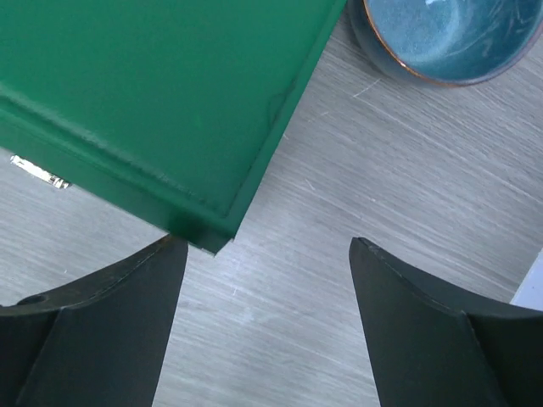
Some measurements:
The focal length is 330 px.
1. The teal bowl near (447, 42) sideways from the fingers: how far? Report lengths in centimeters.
Approximately 14.8 cm right.
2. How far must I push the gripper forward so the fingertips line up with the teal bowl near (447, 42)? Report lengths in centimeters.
19.7 cm more.
